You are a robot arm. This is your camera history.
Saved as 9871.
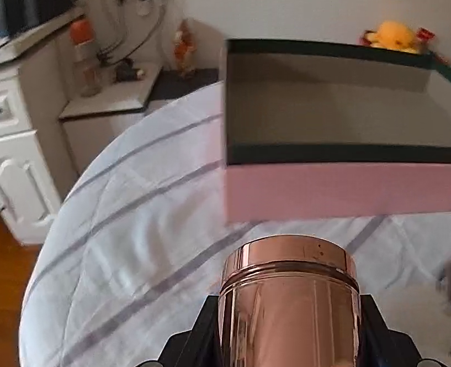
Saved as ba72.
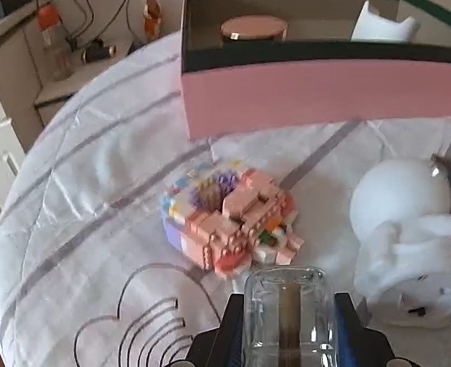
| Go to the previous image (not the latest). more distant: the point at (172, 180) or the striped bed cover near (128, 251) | The point at (172, 180). |
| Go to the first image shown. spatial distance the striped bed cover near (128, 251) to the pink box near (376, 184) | 163 millimeters. |
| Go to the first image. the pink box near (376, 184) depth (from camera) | 204 millimeters. |
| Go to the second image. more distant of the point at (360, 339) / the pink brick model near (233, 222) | The pink brick model near (233, 222). |
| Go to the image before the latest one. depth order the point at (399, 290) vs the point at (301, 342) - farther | The point at (399, 290). |
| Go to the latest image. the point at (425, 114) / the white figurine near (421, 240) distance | 167 millimeters. |
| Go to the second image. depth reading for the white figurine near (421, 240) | 94 millimeters. |
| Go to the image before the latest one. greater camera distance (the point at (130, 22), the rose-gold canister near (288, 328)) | The point at (130, 22). |
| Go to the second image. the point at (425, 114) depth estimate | 218 millimeters. |
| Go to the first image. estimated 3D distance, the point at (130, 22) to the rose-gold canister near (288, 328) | 1337 millimeters. |
